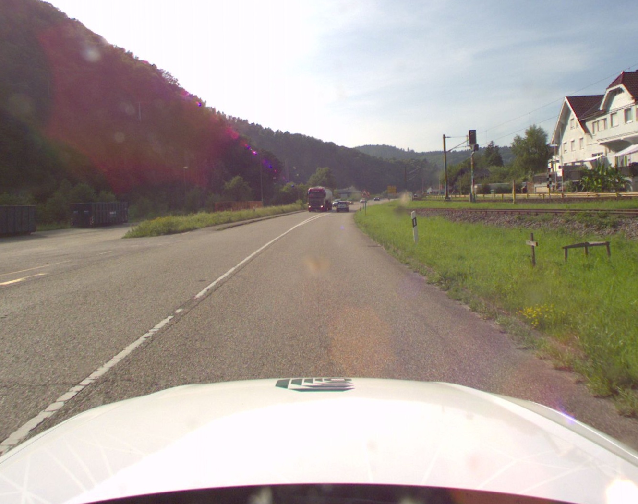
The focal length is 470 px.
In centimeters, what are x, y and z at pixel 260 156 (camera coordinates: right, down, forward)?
(-769, -1247, 6015)

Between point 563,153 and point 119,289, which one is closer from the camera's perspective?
point 119,289

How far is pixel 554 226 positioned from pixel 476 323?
32.7 ft

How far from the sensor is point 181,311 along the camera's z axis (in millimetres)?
6757

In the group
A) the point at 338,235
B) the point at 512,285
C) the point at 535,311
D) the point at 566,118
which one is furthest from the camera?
the point at 566,118

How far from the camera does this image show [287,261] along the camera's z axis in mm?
12563

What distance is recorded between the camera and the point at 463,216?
73.1 ft

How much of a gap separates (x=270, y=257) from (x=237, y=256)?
102 centimetres

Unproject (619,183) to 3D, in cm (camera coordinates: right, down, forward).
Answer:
(2787, -638, 4346)

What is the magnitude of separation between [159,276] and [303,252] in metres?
5.54

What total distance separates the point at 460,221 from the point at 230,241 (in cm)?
1059

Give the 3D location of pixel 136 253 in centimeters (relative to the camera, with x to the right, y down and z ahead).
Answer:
(-578, 3, 1469)

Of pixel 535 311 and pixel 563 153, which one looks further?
pixel 563 153

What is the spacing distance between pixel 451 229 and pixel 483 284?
12.4m

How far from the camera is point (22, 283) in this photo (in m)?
9.29

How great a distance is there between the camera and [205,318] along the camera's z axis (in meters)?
6.35

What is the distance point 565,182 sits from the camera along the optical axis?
5389 centimetres

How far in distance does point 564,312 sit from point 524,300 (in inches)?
28.7

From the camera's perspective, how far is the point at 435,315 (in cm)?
638

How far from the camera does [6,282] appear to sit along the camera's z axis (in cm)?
957

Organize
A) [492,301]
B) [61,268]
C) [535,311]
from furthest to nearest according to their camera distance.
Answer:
[61,268] → [492,301] → [535,311]

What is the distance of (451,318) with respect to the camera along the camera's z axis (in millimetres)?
6230

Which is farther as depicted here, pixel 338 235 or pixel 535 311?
pixel 338 235
